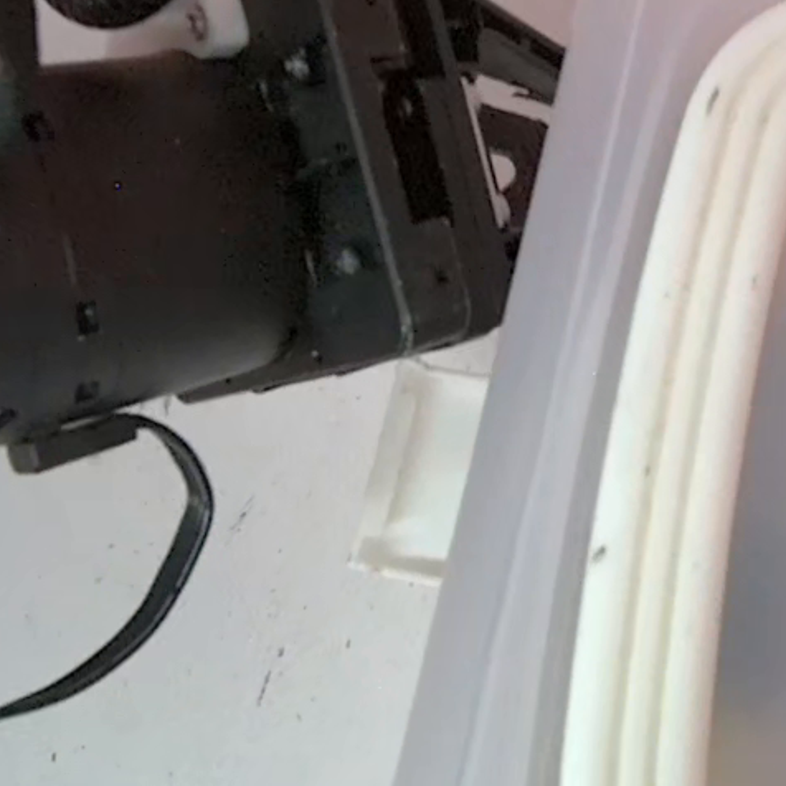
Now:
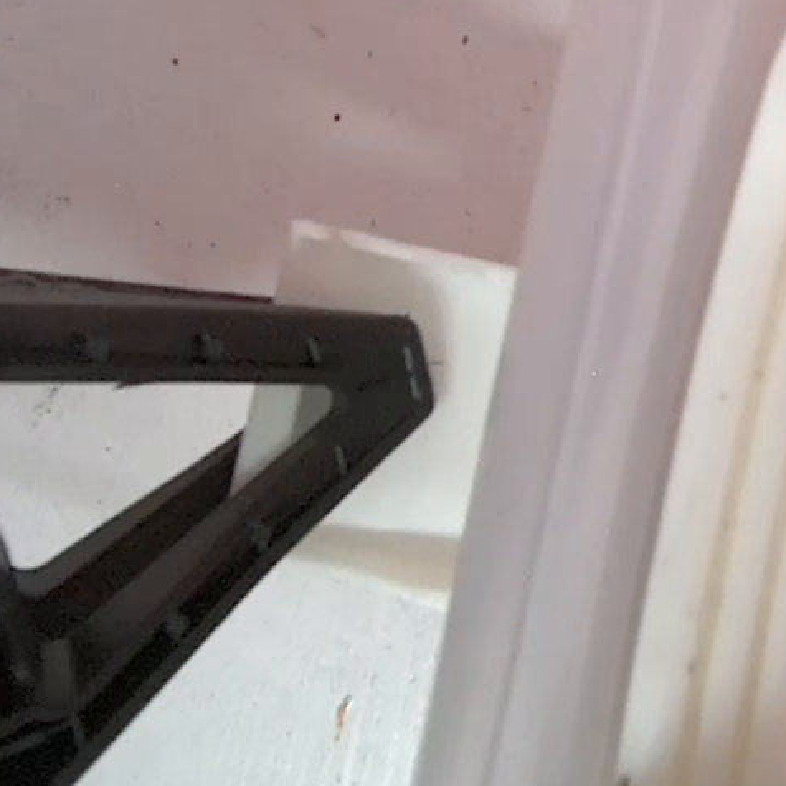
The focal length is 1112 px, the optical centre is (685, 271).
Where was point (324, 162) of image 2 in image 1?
hidden
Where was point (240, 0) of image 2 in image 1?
hidden
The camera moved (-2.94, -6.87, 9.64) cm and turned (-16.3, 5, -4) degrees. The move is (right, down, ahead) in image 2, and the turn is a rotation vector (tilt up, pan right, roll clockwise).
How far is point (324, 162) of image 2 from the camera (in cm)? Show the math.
In image 1: hidden, so can't triangulate
Depth ≈ 25.8 cm
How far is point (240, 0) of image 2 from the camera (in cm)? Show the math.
In image 1: hidden, so can't triangulate
Depth ≈ 26.9 cm
